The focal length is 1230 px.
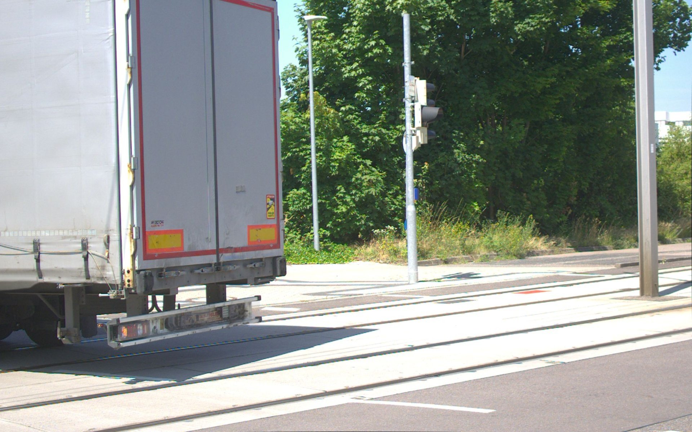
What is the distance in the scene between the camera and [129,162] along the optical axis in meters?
10.6

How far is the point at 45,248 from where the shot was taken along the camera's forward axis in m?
11.2

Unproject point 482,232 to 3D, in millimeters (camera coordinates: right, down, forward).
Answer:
(3272, 475, 29188)

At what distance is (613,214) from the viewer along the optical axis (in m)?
34.9

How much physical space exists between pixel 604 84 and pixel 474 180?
200 inches

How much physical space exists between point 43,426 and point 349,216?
64.0 ft

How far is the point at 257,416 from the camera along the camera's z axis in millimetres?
9321

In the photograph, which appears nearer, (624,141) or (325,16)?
(325,16)

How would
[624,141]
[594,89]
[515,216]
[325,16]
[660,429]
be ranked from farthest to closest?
[624,141] → [594,89] → [515,216] → [325,16] → [660,429]

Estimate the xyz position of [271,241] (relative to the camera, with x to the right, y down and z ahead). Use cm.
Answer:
(-69, 28, 1189)

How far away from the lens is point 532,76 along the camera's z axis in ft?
101

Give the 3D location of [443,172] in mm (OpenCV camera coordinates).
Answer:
(2384, -918, 29579)

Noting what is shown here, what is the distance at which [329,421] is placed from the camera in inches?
351

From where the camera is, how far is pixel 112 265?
35.4 feet

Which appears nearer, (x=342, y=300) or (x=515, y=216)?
(x=342, y=300)

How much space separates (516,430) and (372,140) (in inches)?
812

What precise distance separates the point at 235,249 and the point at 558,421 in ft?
12.9

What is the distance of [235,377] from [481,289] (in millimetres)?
9048

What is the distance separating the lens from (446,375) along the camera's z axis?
1111 cm

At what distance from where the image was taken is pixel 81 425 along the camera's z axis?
9.12 m

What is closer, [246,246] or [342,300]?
[246,246]

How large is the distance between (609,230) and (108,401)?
25.6 m

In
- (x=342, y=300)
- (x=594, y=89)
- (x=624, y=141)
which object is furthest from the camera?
(x=624, y=141)
